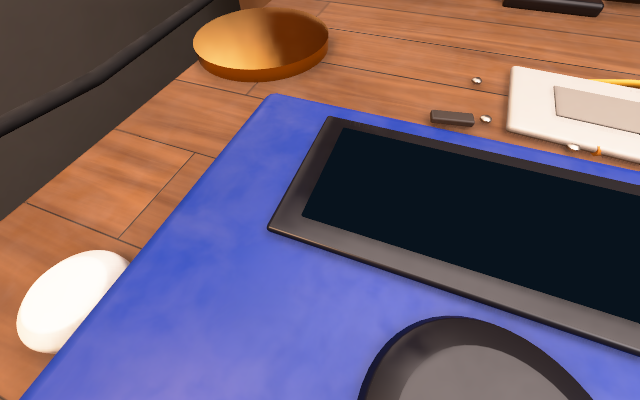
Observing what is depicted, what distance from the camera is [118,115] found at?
1.155 metres

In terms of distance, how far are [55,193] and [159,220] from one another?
0.483 feet

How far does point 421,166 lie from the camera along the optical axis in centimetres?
25.2

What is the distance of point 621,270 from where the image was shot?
0.629 feet

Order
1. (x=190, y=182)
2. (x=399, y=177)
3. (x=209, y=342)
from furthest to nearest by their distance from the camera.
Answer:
(x=190, y=182) → (x=399, y=177) → (x=209, y=342)

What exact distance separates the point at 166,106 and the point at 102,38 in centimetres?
96.6

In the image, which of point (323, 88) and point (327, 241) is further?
point (323, 88)

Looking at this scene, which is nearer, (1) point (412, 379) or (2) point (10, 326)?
(1) point (412, 379)

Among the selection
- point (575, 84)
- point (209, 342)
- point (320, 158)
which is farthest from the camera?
point (575, 84)

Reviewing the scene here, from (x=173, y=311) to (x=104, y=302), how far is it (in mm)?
55

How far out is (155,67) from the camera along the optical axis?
1255mm

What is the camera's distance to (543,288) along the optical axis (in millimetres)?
185

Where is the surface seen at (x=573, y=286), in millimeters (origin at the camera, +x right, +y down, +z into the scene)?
(179, 61, 185)

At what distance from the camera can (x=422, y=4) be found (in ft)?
2.113

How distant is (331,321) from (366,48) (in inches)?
20.41

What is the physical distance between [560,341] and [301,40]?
0.544m

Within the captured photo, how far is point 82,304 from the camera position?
0.221 m

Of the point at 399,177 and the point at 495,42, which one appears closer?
the point at 399,177

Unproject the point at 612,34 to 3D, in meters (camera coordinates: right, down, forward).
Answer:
(0.604, -0.342, 0.543)

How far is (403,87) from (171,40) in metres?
1.355

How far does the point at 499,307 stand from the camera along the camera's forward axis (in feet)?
0.603

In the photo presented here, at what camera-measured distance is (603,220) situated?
0.707ft

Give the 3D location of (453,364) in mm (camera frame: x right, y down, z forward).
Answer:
(80, 98, 158)
